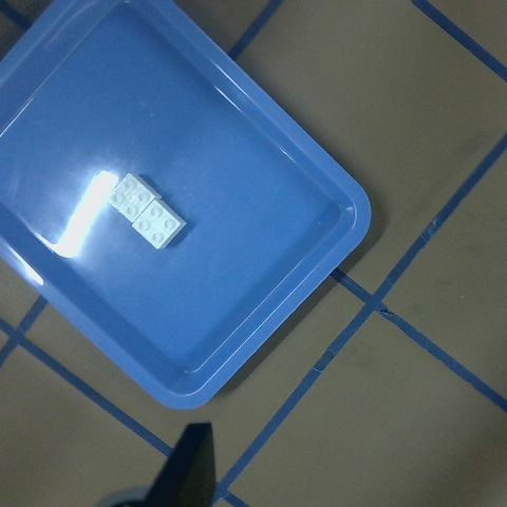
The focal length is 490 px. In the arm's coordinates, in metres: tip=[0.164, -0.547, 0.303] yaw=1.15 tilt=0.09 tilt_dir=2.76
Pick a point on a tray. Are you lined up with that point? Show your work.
Tray: at (257, 128)
Spot straight below the gripper: (338, 308)
Offset right in the image ≈ -0.071 m
Offset up in the image ≈ 0.169 m
Image right, in the arm's axes = (cos(yaw), sin(yaw)) = (cos(1.15), sin(1.15)) = (0.408, 0.913)
Image up, in the arm's axes = (-sin(yaw), cos(yaw)) = (-0.913, 0.408)
Move = offset right × image right + offset up × image up = -0.071 × (0.408, 0.913) + 0.169 × (-0.913, 0.408) = (-0.183, 0.004) m
New position = tip + move = (0.164, -0.547) + (-0.183, 0.004) = (-0.019, -0.543) m
Length of the move = √((-0.183)² + 0.004²) = 0.183 m
Lined up (within 0.02 m)? 0.183 ≥ 0.02, so no
